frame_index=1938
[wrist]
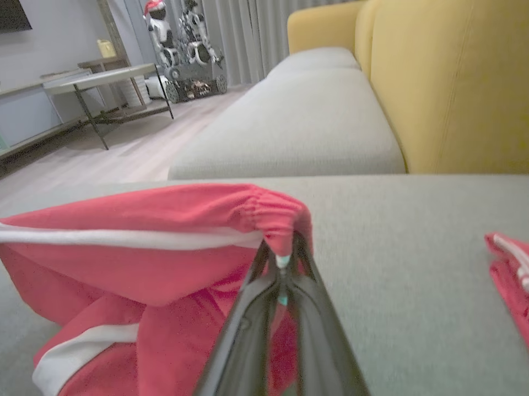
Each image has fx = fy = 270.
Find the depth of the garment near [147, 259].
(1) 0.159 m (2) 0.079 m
(1) 0.159 m
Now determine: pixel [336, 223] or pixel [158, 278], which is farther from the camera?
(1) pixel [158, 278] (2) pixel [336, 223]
(2) pixel [336, 223]
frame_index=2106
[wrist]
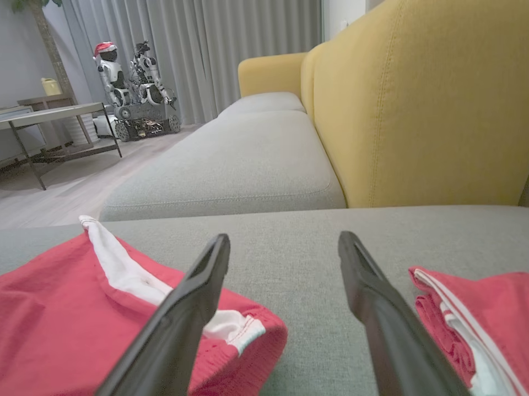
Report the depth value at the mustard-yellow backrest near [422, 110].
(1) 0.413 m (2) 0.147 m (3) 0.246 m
(1) 0.413 m
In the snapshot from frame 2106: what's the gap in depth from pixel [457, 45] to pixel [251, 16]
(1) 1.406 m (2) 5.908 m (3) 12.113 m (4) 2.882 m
(4) 2.882 m
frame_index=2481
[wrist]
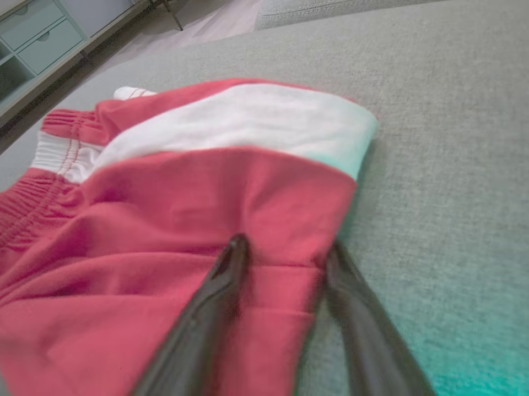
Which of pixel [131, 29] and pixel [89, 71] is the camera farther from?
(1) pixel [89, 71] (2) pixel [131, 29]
(2) pixel [131, 29]
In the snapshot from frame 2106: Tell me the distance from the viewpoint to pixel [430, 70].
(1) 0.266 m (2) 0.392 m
(2) 0.392 m
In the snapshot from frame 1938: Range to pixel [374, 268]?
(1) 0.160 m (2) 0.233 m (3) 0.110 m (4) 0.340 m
(2) 0.233 m
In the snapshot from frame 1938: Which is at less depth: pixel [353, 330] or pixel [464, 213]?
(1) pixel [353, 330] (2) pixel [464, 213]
(1) pixel [353, 330]
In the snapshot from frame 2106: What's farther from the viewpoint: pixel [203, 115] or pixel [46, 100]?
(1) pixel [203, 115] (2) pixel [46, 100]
(1) pixel [203, 115]
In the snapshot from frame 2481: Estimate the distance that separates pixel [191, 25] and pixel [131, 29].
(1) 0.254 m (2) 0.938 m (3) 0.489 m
(2) 0.938 m
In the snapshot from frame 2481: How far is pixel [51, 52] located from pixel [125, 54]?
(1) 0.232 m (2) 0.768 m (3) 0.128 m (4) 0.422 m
(4) 0.422 m
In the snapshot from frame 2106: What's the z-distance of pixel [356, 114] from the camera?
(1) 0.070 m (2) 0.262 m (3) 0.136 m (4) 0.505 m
(4) 0.505 m
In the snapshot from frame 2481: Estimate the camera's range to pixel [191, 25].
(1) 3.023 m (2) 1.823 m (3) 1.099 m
(2) 1.823 m
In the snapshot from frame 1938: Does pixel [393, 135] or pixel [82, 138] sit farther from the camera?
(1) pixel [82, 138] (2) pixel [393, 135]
(1) pixel [82, 138]
